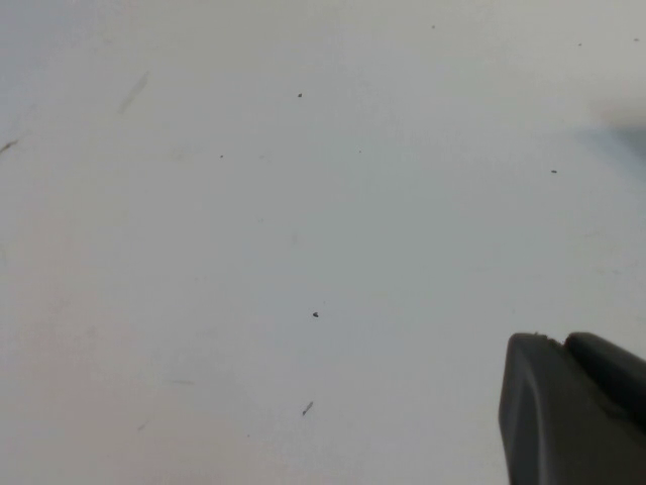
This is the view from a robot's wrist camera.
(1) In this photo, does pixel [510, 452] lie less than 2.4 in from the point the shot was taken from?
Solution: No
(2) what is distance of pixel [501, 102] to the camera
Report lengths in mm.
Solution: Approx. 324 mm
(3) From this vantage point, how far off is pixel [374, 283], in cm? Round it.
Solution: Approx. 27 cm
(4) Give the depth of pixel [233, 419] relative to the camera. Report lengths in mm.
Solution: Approx. 239 mm
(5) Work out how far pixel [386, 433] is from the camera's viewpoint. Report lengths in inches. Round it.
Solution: Approx. 9 in
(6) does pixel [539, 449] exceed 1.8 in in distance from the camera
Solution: Yes
